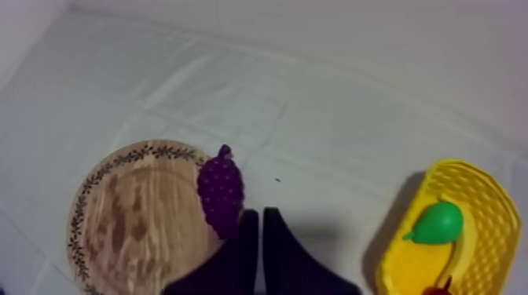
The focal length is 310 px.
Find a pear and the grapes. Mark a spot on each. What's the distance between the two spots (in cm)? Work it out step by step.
Pear: pixel (436, 224), depth ≈ 36.4 cm
Grapes: pixel (221, 192), depth ≈ 38.8 cm
Difference in the image plane ≈ 29.3 cm
Depth difference = 38.8 − 36.4 = 2.4 cm
Straight-line distance = √(difference in the image plane² + depth difference²) = √(29.3² + 2.4²) = 29.4 cm
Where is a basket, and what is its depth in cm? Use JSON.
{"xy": [479, 196], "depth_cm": 37.2}
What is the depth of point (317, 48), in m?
0.538
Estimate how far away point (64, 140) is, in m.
0.497
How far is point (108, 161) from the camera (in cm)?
46.7
